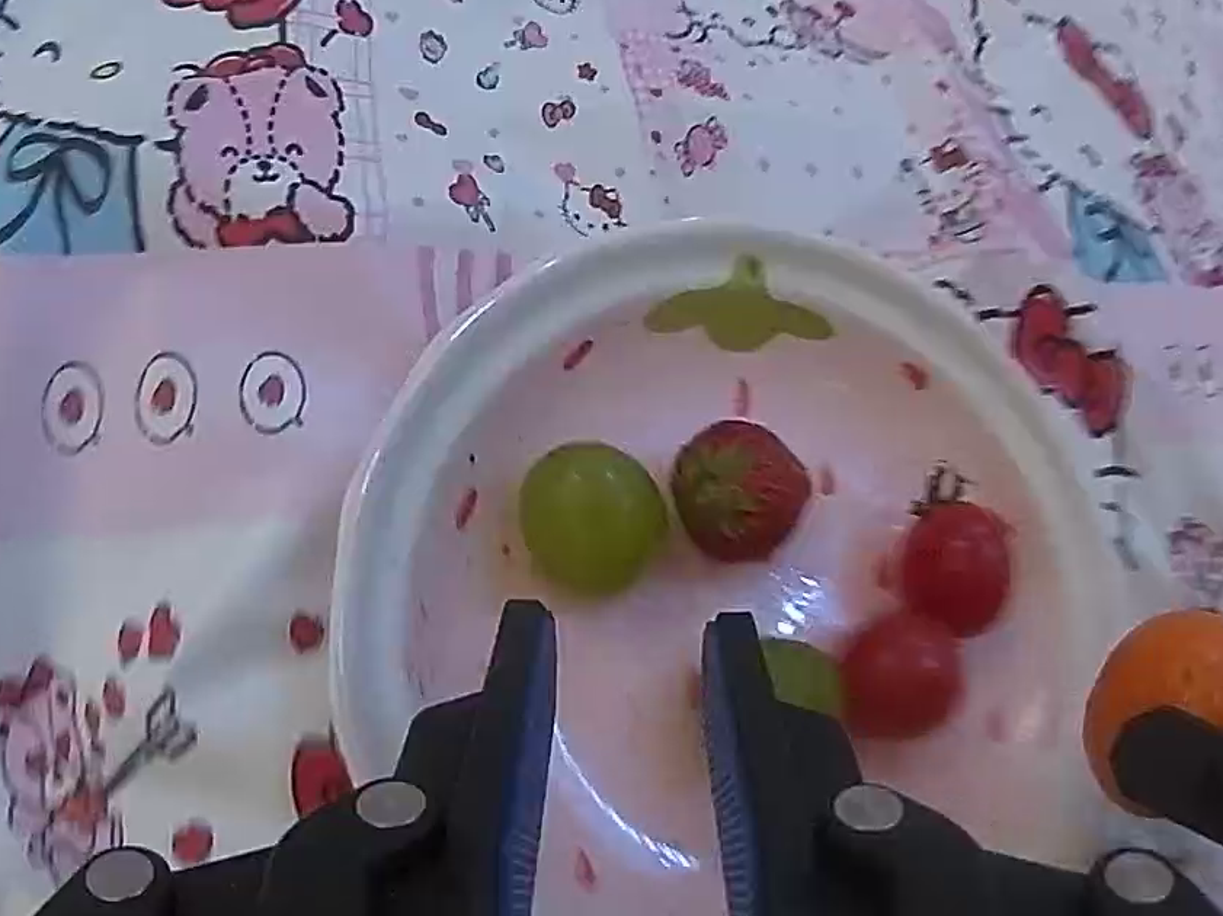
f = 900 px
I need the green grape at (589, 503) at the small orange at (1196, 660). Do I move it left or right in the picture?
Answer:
right
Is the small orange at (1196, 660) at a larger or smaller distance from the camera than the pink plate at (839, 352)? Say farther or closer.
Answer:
closer
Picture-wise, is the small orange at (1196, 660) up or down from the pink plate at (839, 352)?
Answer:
down
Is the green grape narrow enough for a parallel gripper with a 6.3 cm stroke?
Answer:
yes
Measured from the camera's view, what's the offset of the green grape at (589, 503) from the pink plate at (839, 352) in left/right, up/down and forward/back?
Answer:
left by 6.3 cm, down by 3.4 cm, back by 5.1 cm
